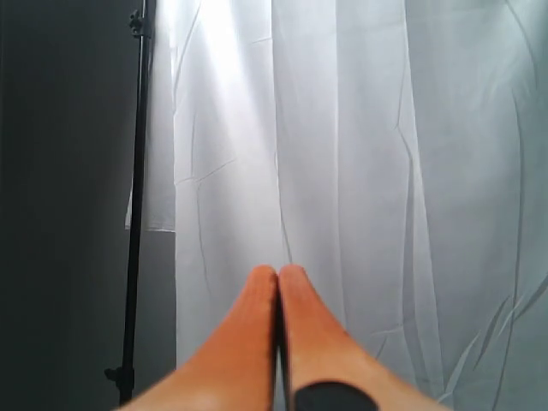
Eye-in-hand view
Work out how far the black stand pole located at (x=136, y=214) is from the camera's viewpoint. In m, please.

0.769m.

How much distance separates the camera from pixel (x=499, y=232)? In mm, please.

690mm.

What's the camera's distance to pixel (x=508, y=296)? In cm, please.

68.5cm.

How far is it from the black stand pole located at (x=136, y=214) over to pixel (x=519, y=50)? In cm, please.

70.8cm.

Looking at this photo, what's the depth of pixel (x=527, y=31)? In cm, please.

69.1cm.

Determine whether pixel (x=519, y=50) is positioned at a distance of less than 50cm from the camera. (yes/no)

No.

